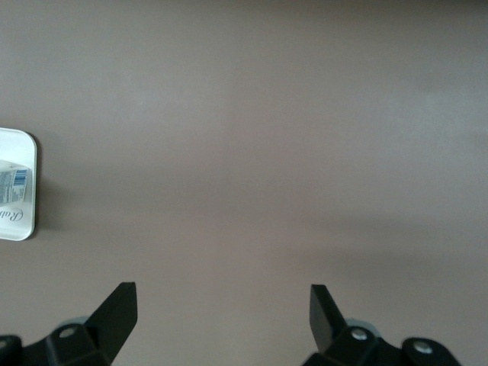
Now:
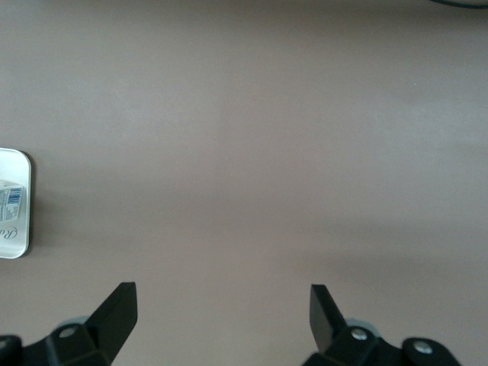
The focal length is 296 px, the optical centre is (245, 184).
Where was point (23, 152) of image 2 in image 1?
[28, 133]
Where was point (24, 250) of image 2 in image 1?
[30, 233]
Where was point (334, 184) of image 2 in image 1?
[344, 172]
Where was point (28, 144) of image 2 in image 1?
[34, 125]
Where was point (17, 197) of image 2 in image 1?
[23, 178]
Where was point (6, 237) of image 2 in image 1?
[12, 219]
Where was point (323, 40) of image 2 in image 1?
[338, 22]
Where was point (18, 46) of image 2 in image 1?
[24, 24]
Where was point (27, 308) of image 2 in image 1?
[33, 291]
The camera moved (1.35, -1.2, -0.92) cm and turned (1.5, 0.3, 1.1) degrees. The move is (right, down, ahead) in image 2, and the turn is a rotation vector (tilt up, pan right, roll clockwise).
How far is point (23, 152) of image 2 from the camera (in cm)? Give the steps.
In image 1: (28, 133)
Lens distortion: small
Corrected for the turn = (28, 133) rotated by (-1.5, -0.3, -1.1) degrees = (26, 145)
Parallax in y = 145 - 152 = -7 px, too small to triangulate
Depth ≈ 57.6 cm
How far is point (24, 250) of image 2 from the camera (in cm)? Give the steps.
In image 1: (30, 233)
Lens distortion: small
Corrected for the turn = (30, 233) rotated by (-1.5, -0.3, -1.1) degrees = (28, 245)
Parallax in y = 245 - 250 = -5 px, too small to triangulate
Depth ≈ 58.6 cm
